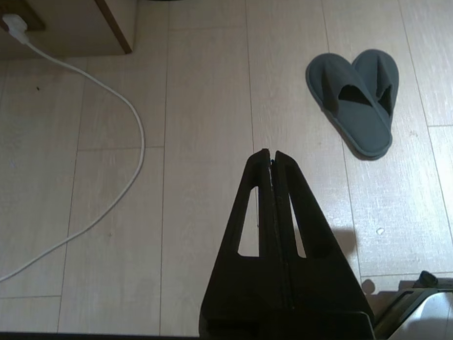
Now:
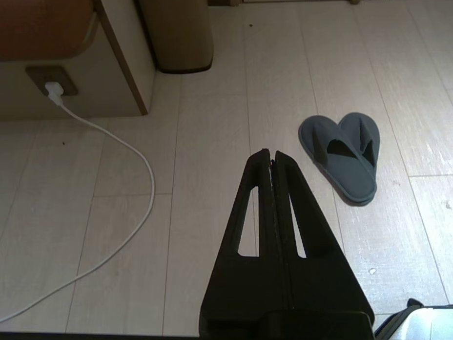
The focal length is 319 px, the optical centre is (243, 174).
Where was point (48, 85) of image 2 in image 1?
[6, 18]
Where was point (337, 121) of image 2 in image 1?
[350, 61]
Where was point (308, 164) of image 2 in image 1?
[316, 111]
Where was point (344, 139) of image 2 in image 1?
[359, 84]
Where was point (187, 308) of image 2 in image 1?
[185, 270]
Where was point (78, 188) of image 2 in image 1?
[60, 141]
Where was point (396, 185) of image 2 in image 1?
[413, 137]
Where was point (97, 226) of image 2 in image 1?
[85, 183]
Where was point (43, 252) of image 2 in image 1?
[30, 212]
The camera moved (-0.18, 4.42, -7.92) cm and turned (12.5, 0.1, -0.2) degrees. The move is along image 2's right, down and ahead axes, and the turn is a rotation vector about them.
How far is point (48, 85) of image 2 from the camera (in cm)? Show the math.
Same point in image 1: (6, 18)
Lens distortion: small
With the camera's turn undone = (6, 18) rotated by (-12.5, -0.1, 0.2) degrees = (24, 96)
Disparity in x = 24 − 48 = -24 px
Pixels from centre = 24 − 243 = -219 px
Depth = (focal length × move right − pixels from centre × move ahead) ÷ disparity = (319 × (-0.18) − (-219) × (-7.92)) ÷ (-24) = (-57.42 − 1734.48) ÷ (-24) = -1791.9 ÷ (-24) = 74.7 cm
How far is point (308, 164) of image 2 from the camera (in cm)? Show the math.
Same point in image 1: (316, 111)
Lens distortion: small
With the camera's turn undone = (316, 111) rotated by (-12.5, -0.1, 0.2) degrees = (314, 182)
Disparity in y = 182 − 164 = 18 px
Pixels from centre = 182 − 174 = 8 px
Depth = (focal length × move down − pixels from centre × move ahead) ÷ disparity = (319 × 4.42 − 8 × (-7.92)) ÷ 18 = (1409.98 − (-63.36)) ÷ 18 = 1473.34 ÷ 18 = 81.9 cm
